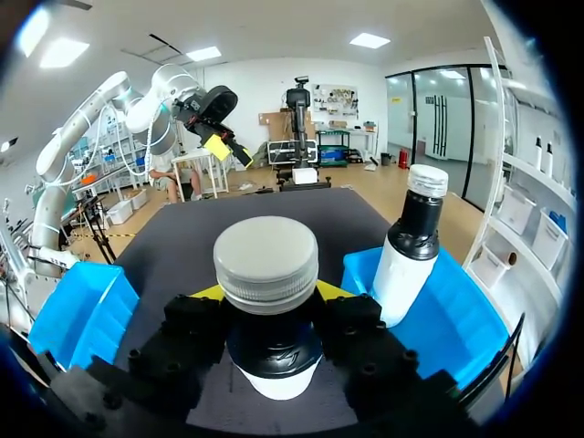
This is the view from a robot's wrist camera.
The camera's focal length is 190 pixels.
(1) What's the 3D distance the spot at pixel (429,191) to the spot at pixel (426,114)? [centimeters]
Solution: Straight line: 417.7 cm.
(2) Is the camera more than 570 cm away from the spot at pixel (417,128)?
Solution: No.
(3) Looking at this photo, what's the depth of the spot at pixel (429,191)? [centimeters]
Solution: Looks like 12.5 cm.
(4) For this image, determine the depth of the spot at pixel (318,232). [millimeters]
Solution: About 423 mm from the camera.
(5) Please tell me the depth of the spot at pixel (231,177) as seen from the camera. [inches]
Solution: Depth: 139.8 in.
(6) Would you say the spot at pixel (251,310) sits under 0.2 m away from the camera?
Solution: Yes.
